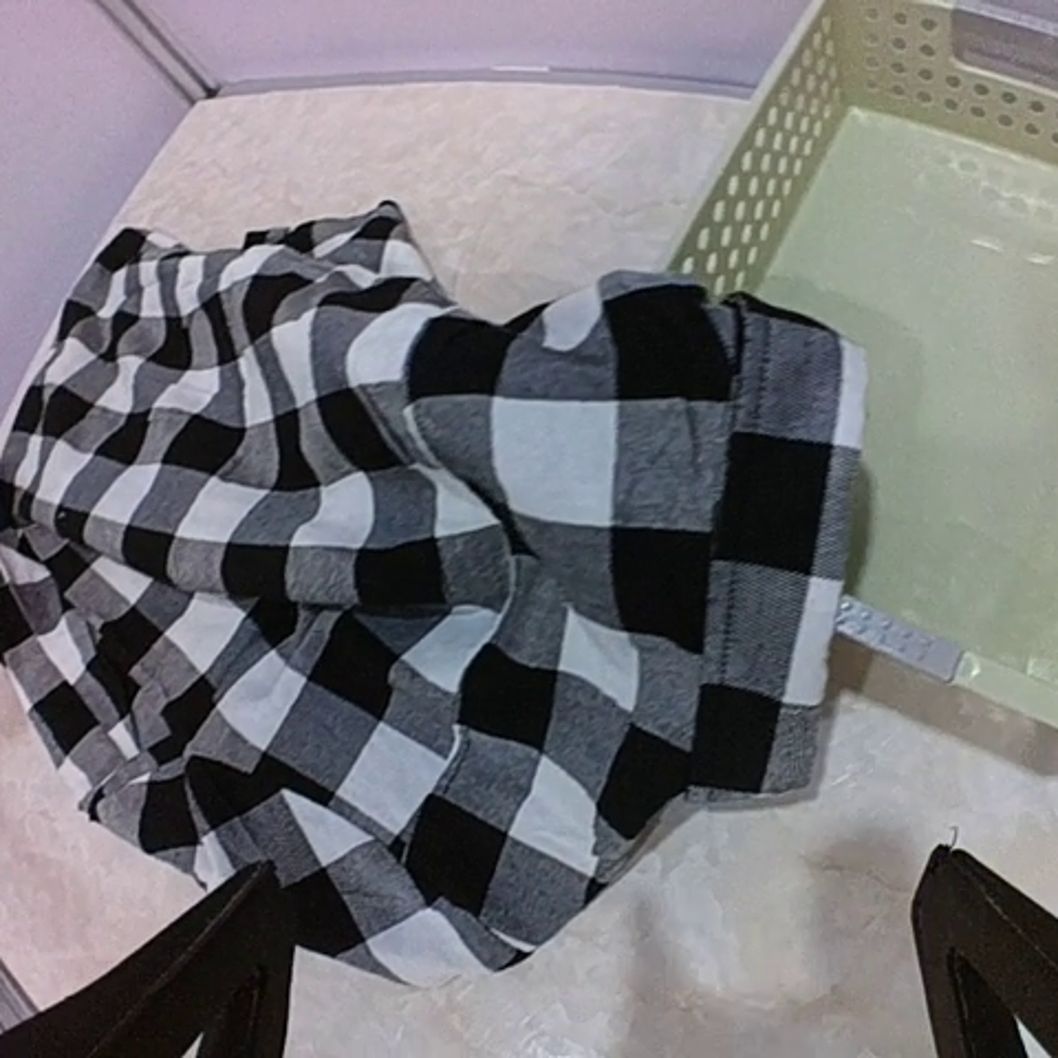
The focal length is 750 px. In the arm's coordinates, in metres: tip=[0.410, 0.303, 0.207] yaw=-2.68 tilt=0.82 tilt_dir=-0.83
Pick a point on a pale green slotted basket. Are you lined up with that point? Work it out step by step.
Pale green slotted basket: at (992, 192)
Going straight down, the gripper lands at: (748, 826)
Error right in the picture ~ 0.154 m
Error up in the picture ~ 0.281 m
Picture right, in the arm's axes = (cos(yaw), sin(yaw)) = (cos(-2.68), sin(-2.68)) = (-0.895, -0.445)
Picture up, in the arm's axes = (-sin(yaw), cos(yaw)) = (0.445, -0.895)
Move = error right * picture right + error up * picture up = 0.154 * (-0.895, -0.445) + 0.281 * (0.445, -0.895) = (-0.013, -0.320) m
New position = tip + move = (0.410, 0.303) + (-0.013, -0.320) = (0.397, -0.017) m
Distance to move = sqrt((-0.013)**2 + (-0.320)**2) = 0.320 m
Lined up (within 0.02 m)? 0.320 >= 0.02, so no
